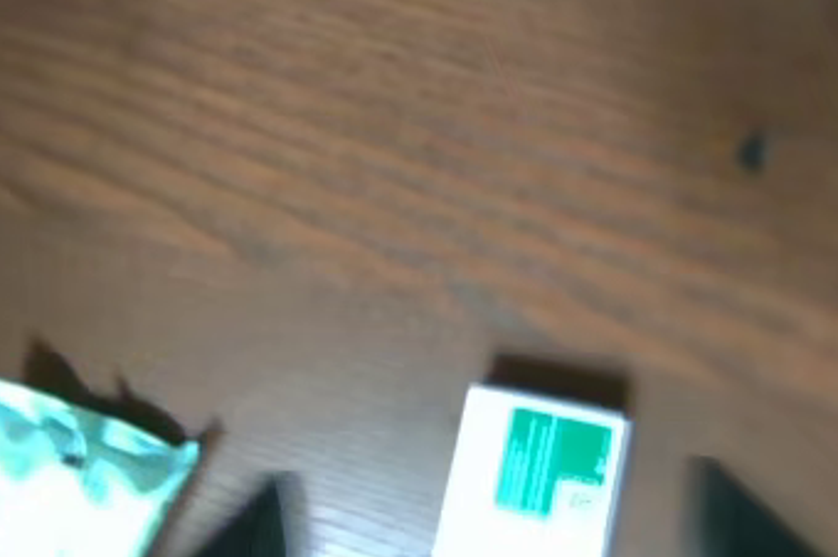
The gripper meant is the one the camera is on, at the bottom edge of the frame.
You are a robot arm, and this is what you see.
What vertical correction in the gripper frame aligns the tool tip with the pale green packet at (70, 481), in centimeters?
11.6 cm down
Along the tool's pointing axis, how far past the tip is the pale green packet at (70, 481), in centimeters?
13.9 cm
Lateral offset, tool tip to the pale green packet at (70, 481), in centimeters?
13.9 cm to the left
